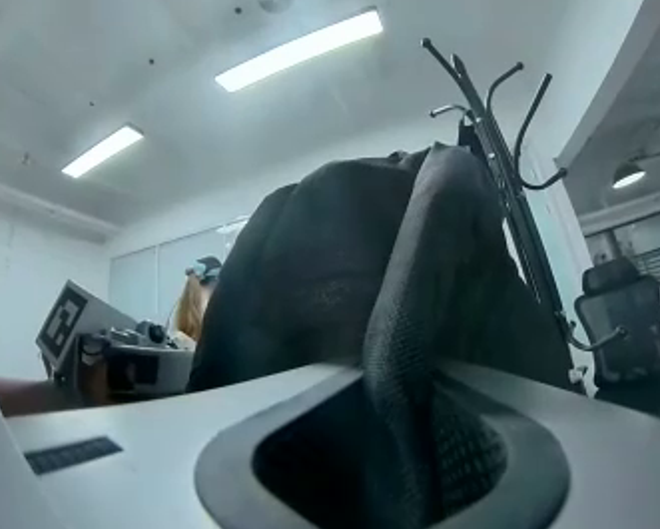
Query: Please report the distance between the lens and the surface at (565,196). [feet] Format: JSON
Result: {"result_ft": 5.9}
Query: Which is at less depth: the surface at (389,90) or the surface at (244,42)? Format: JSON
Result: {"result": "surface at (244,42)"}
Query: Tell me how far into the scene the surface at (306,114) sits, measured from the camera. [feet] Format: JSON
Result: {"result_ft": 8.9}
Query: Please tell me the depth of the surface at (547,190) as seen from the camera. [feet] Format: JSON
Result: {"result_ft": 6.2}
Query: Give me the range from the camera to the surface at (124,240). [feet] Format: JSON
Result: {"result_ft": 12.3}
Query: From the camera, how far is the surface at (525,96) in feet? Format: JSON
Result: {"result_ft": 6.4}
